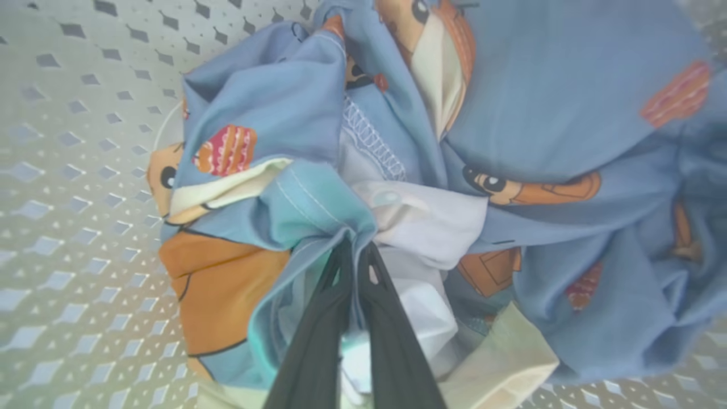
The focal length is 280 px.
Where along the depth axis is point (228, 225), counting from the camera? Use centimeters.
Its depth is about 9.5 cm.

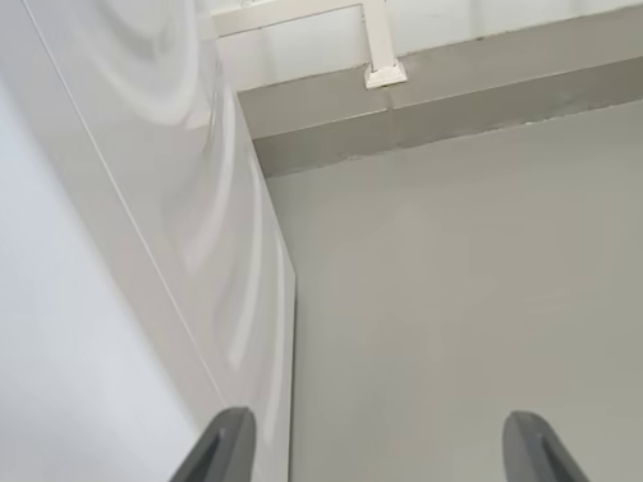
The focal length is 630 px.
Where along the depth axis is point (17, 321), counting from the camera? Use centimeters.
Its depth is about 32.9 cm.

